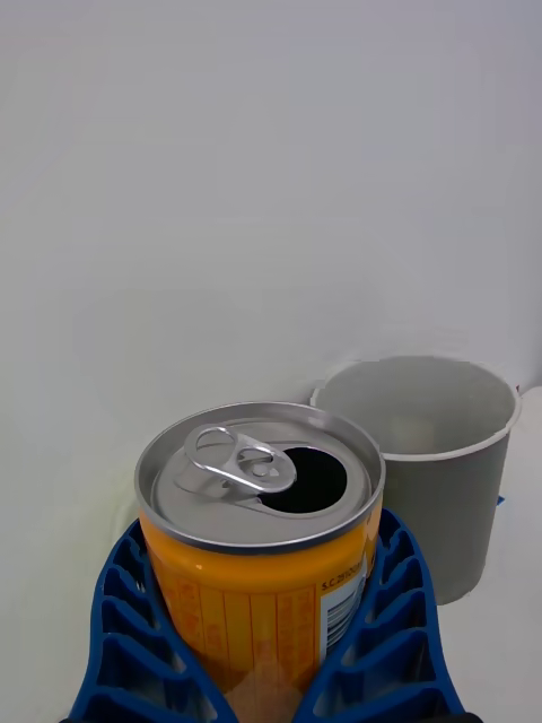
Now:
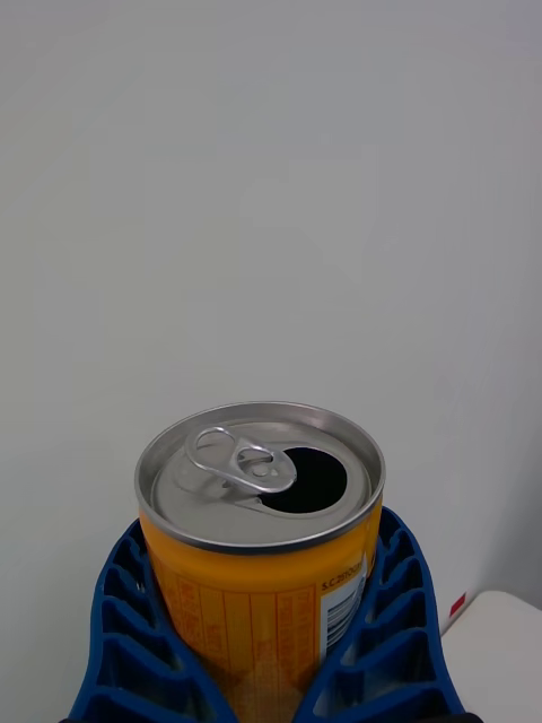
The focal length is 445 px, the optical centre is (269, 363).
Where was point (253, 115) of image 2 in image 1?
[337, 29]
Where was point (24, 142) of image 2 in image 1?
[238, 67]
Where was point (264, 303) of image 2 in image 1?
[351, 146]
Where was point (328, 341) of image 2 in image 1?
[391, 171]
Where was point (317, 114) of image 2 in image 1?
[374, 19]
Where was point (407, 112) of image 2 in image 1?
[435, 1]
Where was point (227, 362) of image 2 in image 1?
[333, 182]
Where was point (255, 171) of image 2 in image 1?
[341, 63]
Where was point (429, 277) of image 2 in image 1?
[461, 122]
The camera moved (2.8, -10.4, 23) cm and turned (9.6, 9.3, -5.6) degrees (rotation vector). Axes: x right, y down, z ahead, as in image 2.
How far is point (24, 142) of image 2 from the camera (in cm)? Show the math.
Same point in image 1: (238, 67)
Lens distortion: small
Corrected for the turn = (238, 67) rotated by (-9.6, -9.3, 5.6) degrees = (194, 156)
Shift in x = 194 − 24 = 170 px
Pixels from centre = 194 − 269 = -75 px
Depth = (focal length × move right − pixels from centre × move ahead) / shift = (445 × 2.8 − (-75) × 23) / 170 = (1246 − (-1725)) / 170 = 2971 / 170 = 17.5 cm
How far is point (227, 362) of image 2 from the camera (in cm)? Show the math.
Same point in image 1: (333, 182)
Lens distortion: small
Corrected for the turn = (333, 182) rotated by (-9.6, -9.3, 5.6) degrees = (272, 269)
Shift in y = 269 − 362 = -93 px
Pixels from centre = 269 − 363 = -94 px
Depth = (focal length × move down − pixels from centre × move ahead) / shift = (445 × (-10.4) − (-94) × 23) / (-93) = (-4628 − (-2162)) / (-93) = -2466 / (-93) = 26.5 cm
